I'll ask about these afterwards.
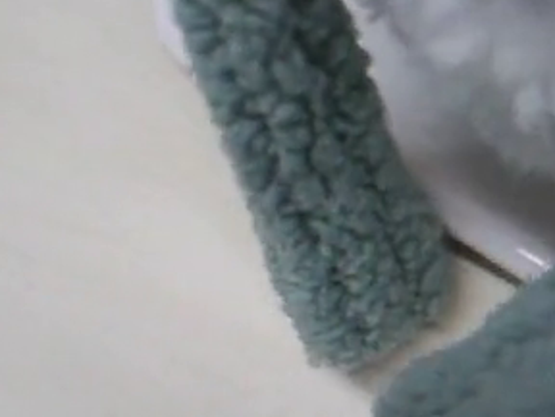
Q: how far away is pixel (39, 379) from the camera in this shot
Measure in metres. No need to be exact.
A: Looks like 0.21 meters.
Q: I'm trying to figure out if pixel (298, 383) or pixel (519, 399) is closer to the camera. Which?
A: Pixel (519, 399) is nearer the lens.
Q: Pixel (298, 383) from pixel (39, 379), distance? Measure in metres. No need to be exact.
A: I get 0.06 meters.
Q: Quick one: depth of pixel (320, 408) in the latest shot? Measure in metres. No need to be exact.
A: Roughly 0.18 meters.
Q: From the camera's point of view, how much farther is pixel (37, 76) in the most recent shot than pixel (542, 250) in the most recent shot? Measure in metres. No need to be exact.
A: Something like 0.07 meters.
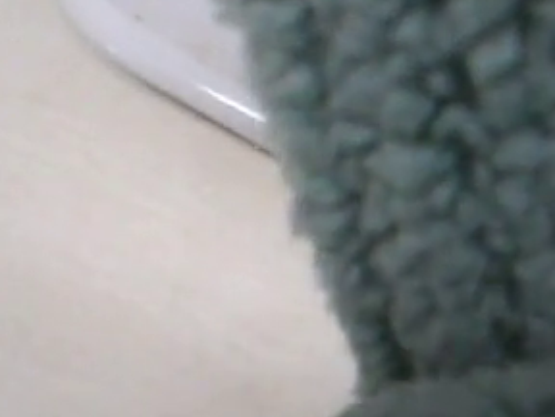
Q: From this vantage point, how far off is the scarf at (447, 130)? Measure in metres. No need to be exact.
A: 0.08 meters from the camera.
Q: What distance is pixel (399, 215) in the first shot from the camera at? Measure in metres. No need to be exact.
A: 0.17 meters, roughly.
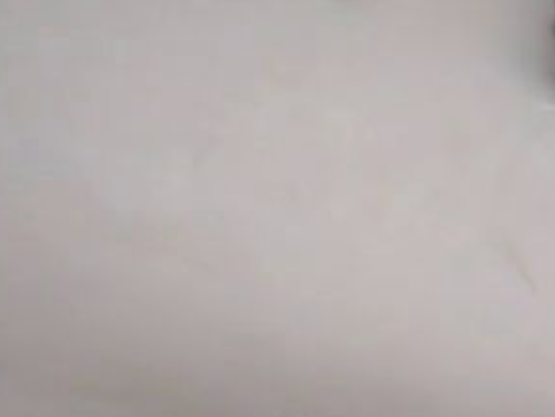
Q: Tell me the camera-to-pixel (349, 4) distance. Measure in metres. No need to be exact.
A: Depth: 0.24 meters.
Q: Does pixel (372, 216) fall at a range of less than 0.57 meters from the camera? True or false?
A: True
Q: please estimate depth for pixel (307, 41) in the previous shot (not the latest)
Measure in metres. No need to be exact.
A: Somewhere near 0.08 meters.
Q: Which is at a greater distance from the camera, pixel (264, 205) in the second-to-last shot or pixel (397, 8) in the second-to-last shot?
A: It would be pixel (264, 205) in the second-to-last shot.
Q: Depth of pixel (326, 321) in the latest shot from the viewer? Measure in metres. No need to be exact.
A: About 0.23 meters from the camera.
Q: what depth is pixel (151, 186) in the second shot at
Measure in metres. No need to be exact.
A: Depth: 0.16 meters.
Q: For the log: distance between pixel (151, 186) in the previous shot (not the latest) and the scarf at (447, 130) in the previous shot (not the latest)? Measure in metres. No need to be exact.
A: Roughly 0.09 meters in a straight line.
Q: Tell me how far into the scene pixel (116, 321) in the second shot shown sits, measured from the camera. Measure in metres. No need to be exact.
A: Approximately 0.16 meters.
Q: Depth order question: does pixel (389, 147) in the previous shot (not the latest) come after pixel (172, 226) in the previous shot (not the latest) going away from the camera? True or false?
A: False
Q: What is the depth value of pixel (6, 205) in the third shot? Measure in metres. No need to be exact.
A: Estimated at 0.25 meters.
